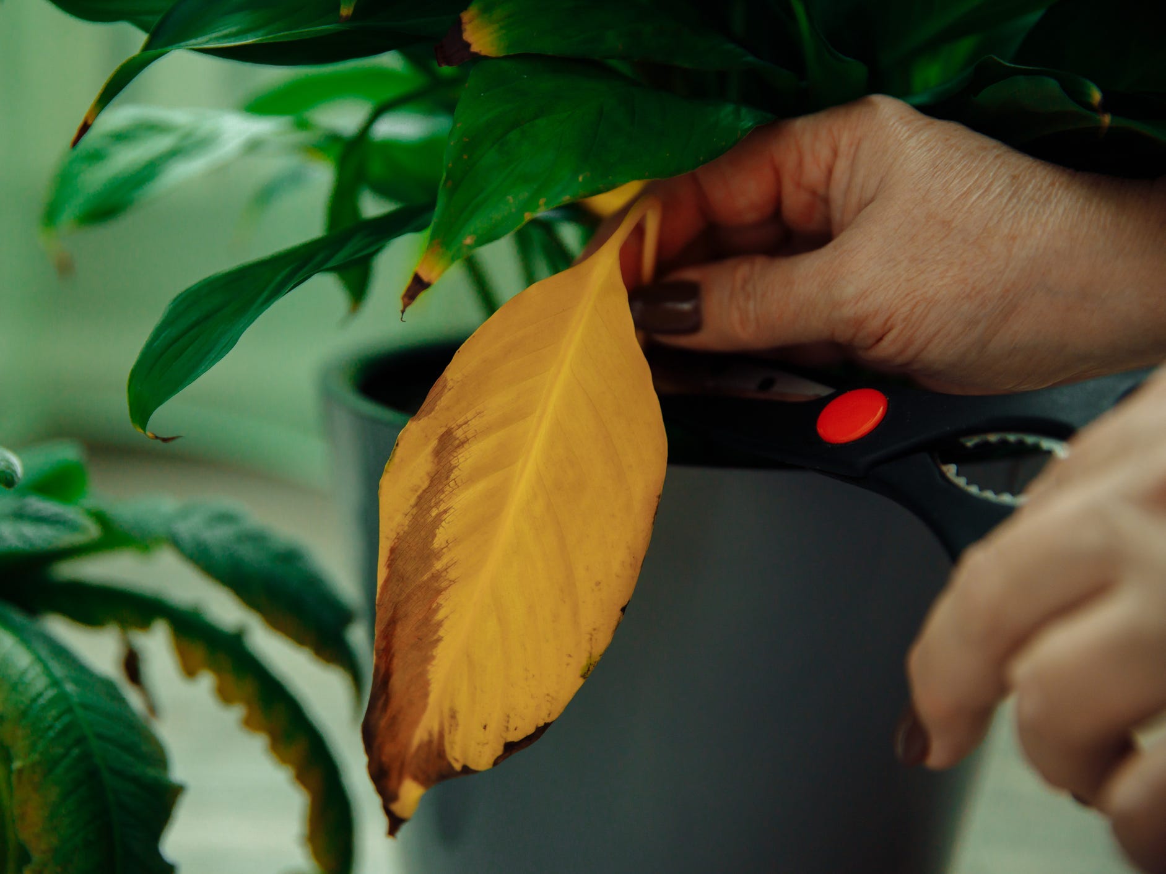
1. How far is the yellow leaf @ (513, 529) from where the picture was taken, in millimeters? Return JSON.
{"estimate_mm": 297}
2. Looking at the yellow leaf @ (513, 529), how wide is it, in millimeters? Return JSON.
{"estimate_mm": 66}
3. What's the overall length of the yellow leaf @ (513, 529), in millimeters? Return JSON.
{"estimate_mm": 168}
4. What distance separates the dark green leaf @ (560, 148) from the camera, in millimeters? Return JSON.
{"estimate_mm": 302}
